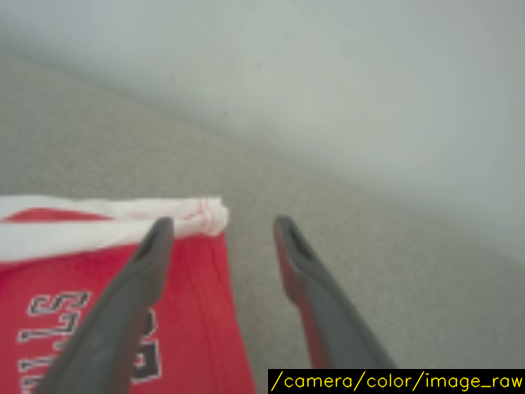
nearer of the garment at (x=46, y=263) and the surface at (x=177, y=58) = The garment at (x=46, y=263).
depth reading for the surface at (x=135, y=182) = 20cm.
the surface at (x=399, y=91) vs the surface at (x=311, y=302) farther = The surface at (x=399, y=91).
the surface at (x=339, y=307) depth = 7cm.
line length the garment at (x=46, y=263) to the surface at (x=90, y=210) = 4cm.
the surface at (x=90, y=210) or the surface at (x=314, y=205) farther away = The surface at (x=314, y=205).
